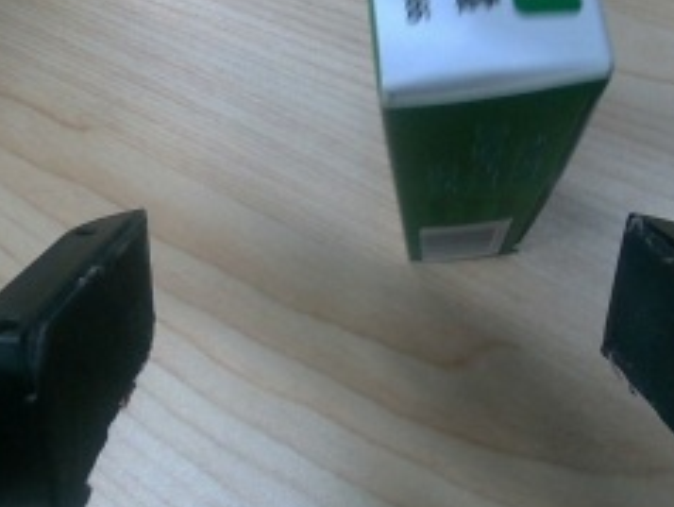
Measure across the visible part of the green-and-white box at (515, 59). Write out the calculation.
Real size ~ 2.7 cm
Edges: (380, 73), (611, 50)
Size in the image = sqrt((611 - 380)**2 + (73 - 50)**2) = 232 px
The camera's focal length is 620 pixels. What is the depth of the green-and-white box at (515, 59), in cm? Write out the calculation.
Depth = focal length * real size / size in the image = 620 * 2.7 / 232 = 7.2 cm
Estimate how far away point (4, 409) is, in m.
0.065
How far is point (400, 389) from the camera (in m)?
0.153
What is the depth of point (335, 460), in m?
0.151
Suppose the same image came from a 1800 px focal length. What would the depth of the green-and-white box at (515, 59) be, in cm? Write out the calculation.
Depth = focal length * real size / size in the image = 1800 * 2.7 / 232 = 20.9 cm
